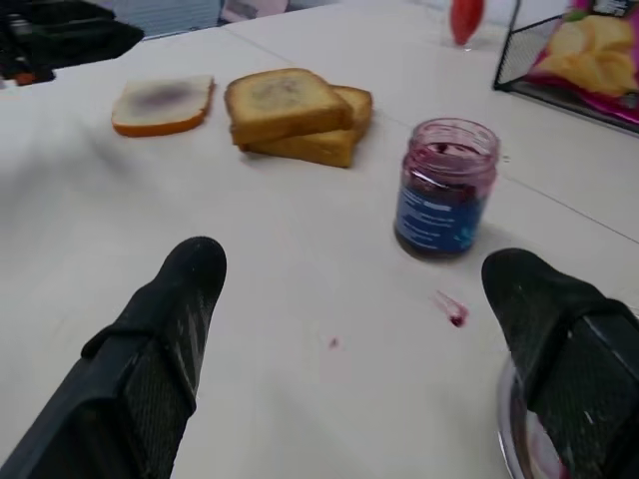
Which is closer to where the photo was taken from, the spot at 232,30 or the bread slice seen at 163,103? the bread slice seen at 163,103
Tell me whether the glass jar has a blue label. Yes, the glass jar has a blue label.
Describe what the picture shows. A white table holds slices of bread and an open jar of dark reddish-purple spread, with small smears on the surface and dark gripper fingers in the foreground.
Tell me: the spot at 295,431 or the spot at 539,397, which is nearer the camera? the spot at 539,397
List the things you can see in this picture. I can see slices of bread, an open glass jar with a blue label, dark gripper fingers, a round metal-rimmed item, a red object, a black tray holding a pink bag, and some reddish smears on a white table.
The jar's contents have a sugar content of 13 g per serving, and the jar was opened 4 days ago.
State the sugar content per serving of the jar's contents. 13 g per serving
